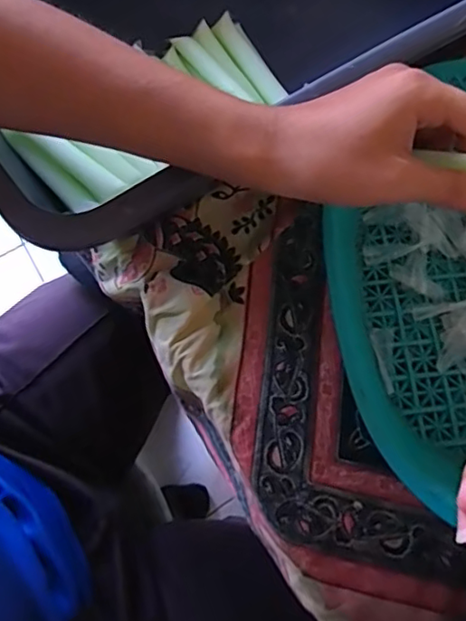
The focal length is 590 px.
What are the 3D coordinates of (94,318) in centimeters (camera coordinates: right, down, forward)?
(-13.8, 0.5, 59.1)

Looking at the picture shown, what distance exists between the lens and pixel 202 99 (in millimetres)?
277

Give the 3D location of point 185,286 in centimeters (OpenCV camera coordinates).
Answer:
(-3.6, -2.1, 45.0)

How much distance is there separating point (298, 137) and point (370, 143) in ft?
0.11

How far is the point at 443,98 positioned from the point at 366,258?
213mm

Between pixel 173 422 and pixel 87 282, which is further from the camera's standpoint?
pixel 173 422

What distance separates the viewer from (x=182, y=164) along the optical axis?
1.020 feet

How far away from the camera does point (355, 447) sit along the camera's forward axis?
0.45 m

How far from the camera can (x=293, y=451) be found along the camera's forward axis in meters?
0.45

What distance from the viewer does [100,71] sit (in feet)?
0.89

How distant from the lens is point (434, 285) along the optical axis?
1.538ft

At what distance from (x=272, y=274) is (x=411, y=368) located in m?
0.13

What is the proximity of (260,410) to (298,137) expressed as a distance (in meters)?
0.23

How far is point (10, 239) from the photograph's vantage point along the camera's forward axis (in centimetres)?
116.9

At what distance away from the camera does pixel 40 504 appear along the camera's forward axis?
0.52m

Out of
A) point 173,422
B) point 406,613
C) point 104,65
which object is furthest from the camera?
point 173,422

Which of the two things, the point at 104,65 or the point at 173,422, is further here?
the point at 173,422

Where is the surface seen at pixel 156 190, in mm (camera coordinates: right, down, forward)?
(-43, -69, 324)

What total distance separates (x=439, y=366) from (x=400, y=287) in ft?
0.21

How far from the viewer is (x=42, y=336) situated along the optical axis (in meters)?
0.57

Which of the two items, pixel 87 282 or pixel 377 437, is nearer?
pixel 377 437

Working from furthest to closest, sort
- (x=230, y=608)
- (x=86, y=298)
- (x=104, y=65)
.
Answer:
1. (x=86, y=298)
2. (x=230, y=608)
3. (x=104, y=65)

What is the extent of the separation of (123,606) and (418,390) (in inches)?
11.22
